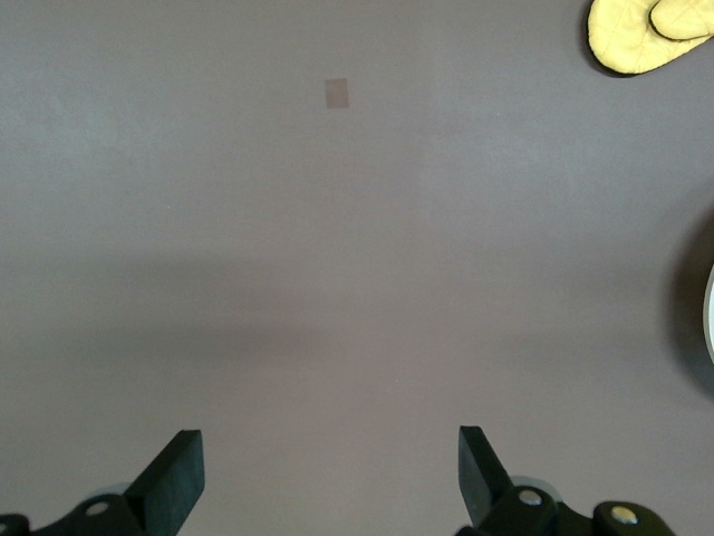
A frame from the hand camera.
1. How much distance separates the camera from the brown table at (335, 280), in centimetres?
48.7
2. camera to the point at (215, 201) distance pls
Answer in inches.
18.7
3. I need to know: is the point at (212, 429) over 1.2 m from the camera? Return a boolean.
False
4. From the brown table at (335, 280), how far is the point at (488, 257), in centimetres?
17.6
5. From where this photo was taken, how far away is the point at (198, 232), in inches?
18.9
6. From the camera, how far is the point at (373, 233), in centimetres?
48.2
